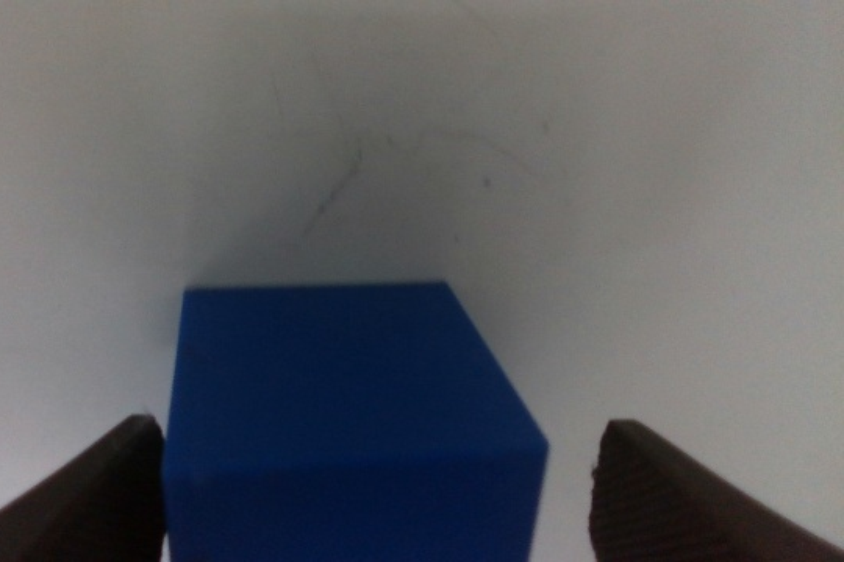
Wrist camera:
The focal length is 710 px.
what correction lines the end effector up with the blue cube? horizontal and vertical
Left 0.5 cm and up 1.5 cm
